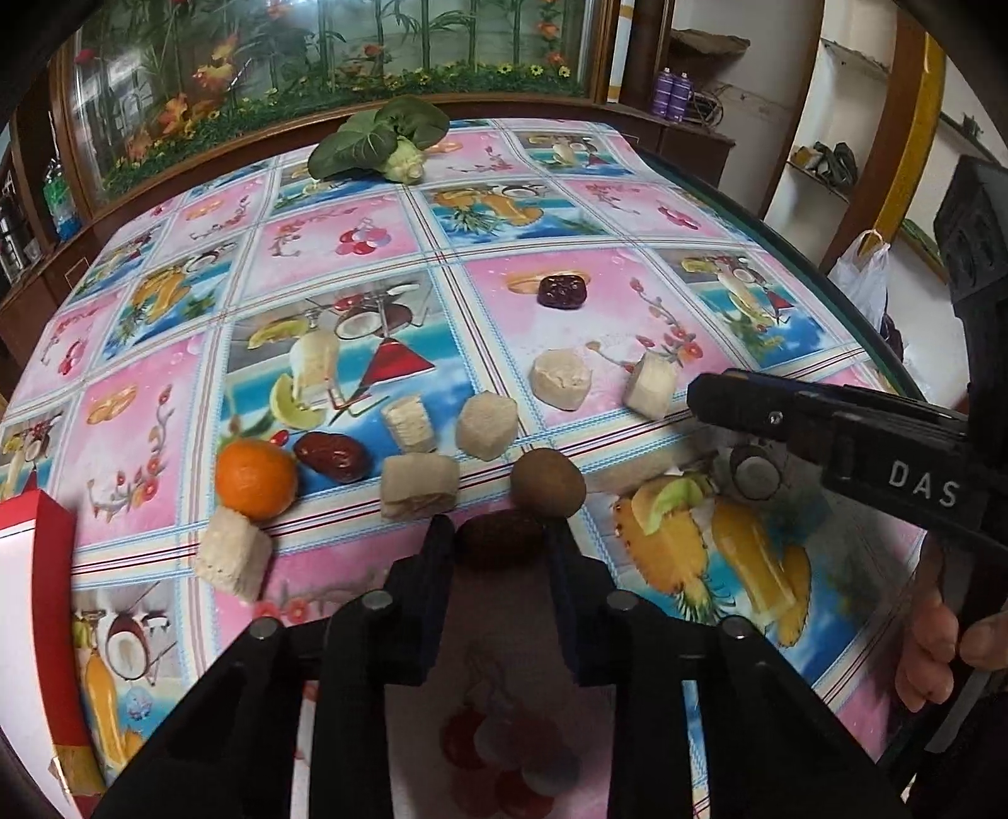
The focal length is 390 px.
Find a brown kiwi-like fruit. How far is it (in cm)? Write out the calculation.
Pixel: (547, 484)
Opposite edges: (510, 480), (585, 485)
Apparent span = sqrt((585 - 510)^2 + (485 - 480)^2) = 75 px
Actual span: about 2.5 cm
Depth = focal length * actual span / apparent span = 390 * 2.5 / 75 = 13.0 cm
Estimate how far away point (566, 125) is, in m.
0.422
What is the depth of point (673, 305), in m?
0.217
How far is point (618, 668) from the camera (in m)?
0.065
